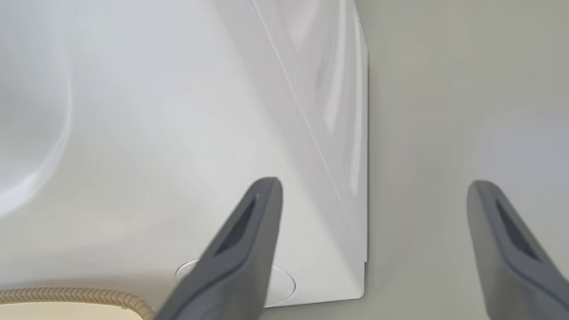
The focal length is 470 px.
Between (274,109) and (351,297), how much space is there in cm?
23.3

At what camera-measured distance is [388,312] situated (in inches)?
17.26

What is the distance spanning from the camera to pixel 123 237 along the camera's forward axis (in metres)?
0.382

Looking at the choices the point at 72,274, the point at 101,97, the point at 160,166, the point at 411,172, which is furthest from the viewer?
the point at 411,172

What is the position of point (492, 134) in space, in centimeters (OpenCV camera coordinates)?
(24.2, -2.9, 51.6)

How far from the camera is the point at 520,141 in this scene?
494 mm

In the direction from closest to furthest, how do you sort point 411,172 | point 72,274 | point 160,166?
point 160,166 → point 72,274 → point 411,172

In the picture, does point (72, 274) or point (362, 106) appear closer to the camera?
point (72, 274)

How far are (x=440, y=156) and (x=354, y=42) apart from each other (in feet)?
0.570

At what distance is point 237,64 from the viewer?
0.787ft

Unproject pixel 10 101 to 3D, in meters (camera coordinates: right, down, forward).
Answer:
(-0.166, -0.037, 0.309)

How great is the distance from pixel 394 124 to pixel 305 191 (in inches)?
11.85

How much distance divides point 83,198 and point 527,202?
0.394m

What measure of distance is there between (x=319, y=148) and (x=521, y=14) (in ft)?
1.521

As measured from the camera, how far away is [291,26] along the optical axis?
31.9 cm

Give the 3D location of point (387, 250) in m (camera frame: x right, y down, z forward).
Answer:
(0.105, 0.093, 0.477)

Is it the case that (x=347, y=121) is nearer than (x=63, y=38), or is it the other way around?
(x=63, y=38)

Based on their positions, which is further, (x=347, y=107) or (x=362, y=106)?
(x=362, y=106)

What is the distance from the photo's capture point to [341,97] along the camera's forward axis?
44.6 cm

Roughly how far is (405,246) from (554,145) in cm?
20.0

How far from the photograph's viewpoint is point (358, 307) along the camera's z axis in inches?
17.85

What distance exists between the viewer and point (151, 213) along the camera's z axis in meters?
0.353

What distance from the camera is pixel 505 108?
53.1 centimetres
